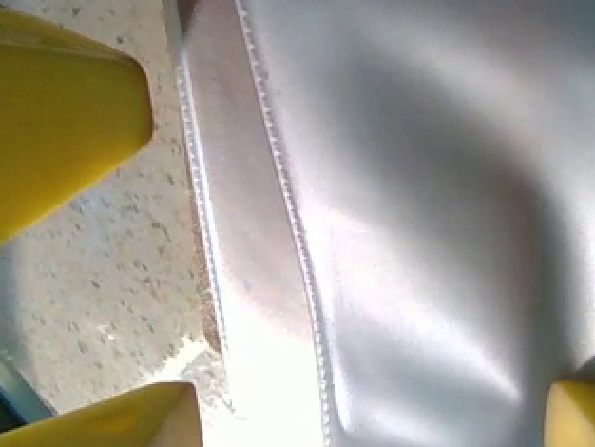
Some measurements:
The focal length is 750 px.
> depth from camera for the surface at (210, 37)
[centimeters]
12.0 centimeters
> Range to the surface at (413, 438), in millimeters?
122 millimeters
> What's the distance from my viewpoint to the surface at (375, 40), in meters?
0.090 meters
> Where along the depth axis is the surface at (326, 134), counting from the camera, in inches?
4.2 inches
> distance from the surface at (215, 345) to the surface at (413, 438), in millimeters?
69 millimeters
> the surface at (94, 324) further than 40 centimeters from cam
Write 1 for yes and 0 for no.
0
